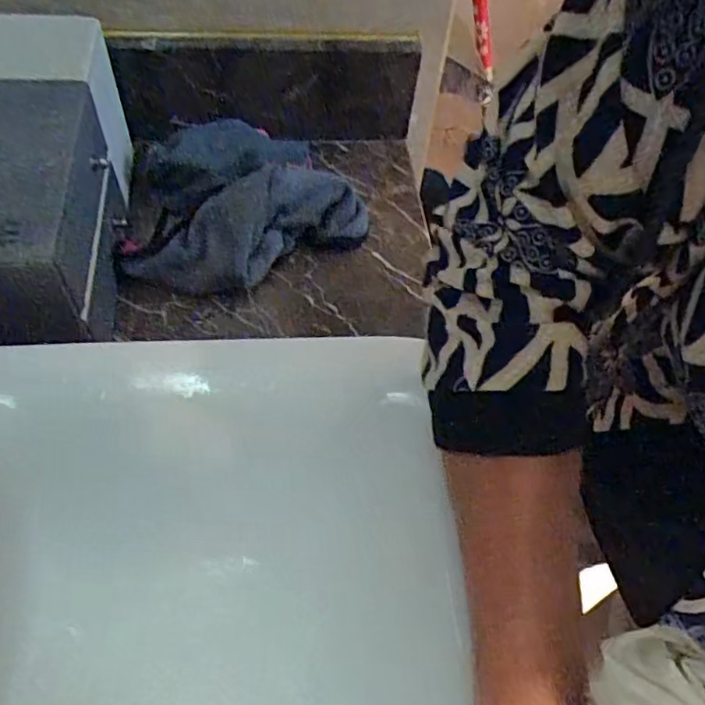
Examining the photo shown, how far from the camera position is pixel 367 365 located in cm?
37.3

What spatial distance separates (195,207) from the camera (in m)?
0.527

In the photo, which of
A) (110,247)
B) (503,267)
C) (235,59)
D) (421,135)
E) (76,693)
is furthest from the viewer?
(421,135)

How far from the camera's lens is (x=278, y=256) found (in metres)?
0.524

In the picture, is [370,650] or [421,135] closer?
[370,650]

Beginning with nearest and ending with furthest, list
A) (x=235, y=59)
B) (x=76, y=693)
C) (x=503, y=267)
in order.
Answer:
(x=503, y=267)
(x=76, y=693)
(x=235, y=59)

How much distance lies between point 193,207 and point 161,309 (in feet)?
0.320

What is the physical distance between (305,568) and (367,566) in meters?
0.039

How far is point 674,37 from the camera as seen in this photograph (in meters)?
0.156

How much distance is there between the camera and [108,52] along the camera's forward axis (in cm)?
51.3

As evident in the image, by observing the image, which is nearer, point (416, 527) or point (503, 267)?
point (503, 267)

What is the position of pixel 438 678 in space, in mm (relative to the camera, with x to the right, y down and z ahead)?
(53, 200, 370)

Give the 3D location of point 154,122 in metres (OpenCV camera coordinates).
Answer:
(-0.188, -0.218, 0.574)

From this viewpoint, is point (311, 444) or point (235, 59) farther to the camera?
point (235, 59)

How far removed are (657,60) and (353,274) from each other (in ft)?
1.254

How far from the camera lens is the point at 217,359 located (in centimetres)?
36.3

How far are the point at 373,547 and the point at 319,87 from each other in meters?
0.430

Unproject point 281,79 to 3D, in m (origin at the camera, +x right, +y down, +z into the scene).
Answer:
(-0.066, -0.256, 0.569)

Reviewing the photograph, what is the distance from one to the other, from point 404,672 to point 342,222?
1.179 feet

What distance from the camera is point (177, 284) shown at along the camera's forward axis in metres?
0.503

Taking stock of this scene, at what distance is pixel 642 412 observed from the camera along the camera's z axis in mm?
308

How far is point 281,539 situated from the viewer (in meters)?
0.378

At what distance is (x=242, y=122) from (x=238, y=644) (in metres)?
0.463
